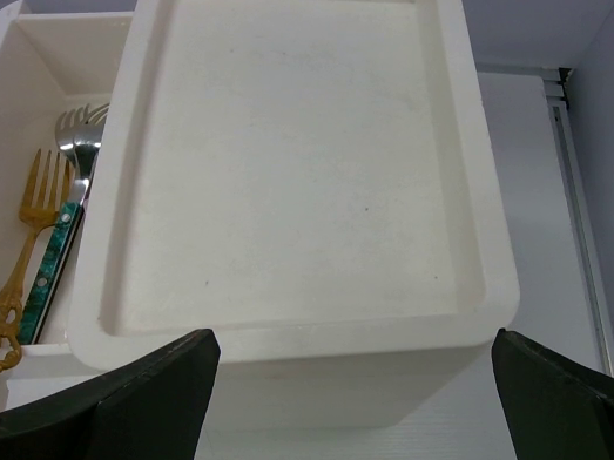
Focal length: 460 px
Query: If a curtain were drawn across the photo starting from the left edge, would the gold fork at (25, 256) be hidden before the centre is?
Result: Yes.
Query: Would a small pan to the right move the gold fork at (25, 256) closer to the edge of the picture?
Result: Yes.
